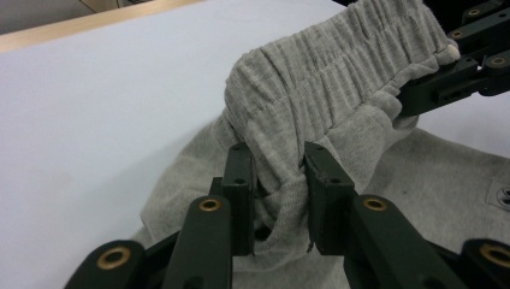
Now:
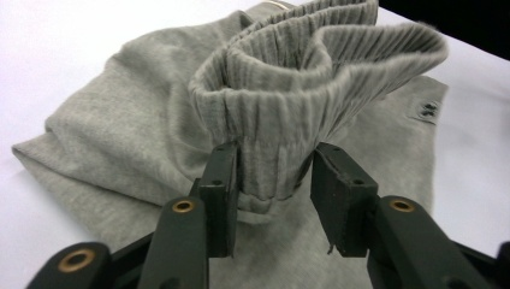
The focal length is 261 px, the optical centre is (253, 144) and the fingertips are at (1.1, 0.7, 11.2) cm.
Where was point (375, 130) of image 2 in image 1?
[452, 221]
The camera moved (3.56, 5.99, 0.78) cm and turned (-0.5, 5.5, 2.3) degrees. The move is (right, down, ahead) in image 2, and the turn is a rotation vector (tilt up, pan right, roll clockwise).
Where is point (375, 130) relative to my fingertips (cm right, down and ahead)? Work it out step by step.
In image 1: (452, 221)
Lens distortion: small
With the camera's turn undone = (452, 221) rotated by (0.5, -5.5, -2.3) degrees = (417, 207)
Parallax in y = 207 - 130 = 77 px
Pixels from centre = 207 - 144 = 63 px
Depth = (focal length * move down - pixels from centre * move ahead) / parallax = (261 * 5.99 - 63 * 0.78) / 77 = (1563.39 - 49.14) / 77 = 1514.25 / 77 = 19.7 cm
Right of the camera = (x - centre x) * depth / focal length = (375 - 253) * 19.7 / 261 = 9.2 cm
Down from the camera = (y - centre y) * depth / focal length = (130 - 144) * 19.7 / 261 = -1.1 cm
From the fingertips = (right, down, depth) - fingertips = (9.2, -1.1, 19.7) - (1.1, 0.7, 11.2) = (8.1, -1.8, 8.5) cm
Between the fingers? no
